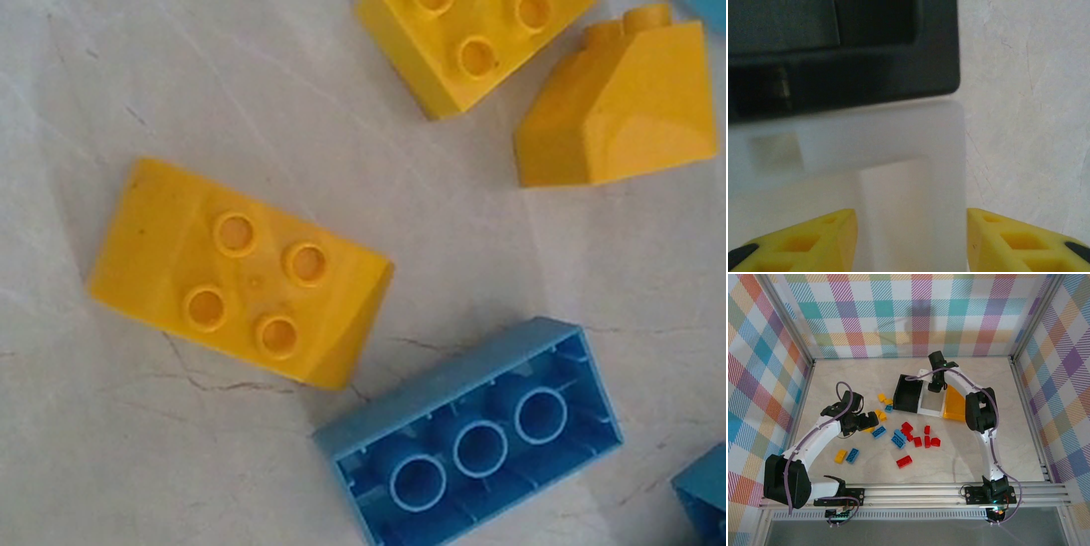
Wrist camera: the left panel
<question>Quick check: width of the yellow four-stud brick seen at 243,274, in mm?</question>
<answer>roughly 31 mm</answer>
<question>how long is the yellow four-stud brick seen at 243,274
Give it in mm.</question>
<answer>roughly 61 mm</answer>
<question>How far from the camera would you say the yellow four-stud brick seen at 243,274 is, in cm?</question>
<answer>roughly 16.1 cm</answer>
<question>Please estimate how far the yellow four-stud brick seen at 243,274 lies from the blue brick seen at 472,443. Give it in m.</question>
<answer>roughly 0.067 m</answer>
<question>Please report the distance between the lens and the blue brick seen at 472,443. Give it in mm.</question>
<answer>roughly 181 mm</answer>
